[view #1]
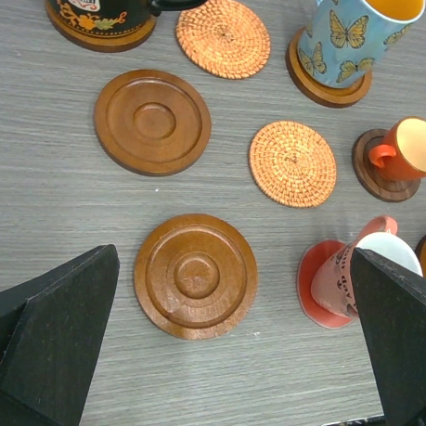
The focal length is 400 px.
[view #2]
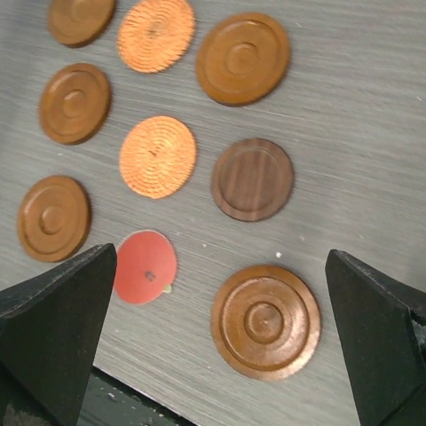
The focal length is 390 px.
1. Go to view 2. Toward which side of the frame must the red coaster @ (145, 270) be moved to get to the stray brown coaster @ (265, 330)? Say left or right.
Right.
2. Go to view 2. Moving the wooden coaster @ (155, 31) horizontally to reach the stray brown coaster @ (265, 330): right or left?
Right.
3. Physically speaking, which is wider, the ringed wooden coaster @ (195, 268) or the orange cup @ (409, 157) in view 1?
The ringed wooden coaster.
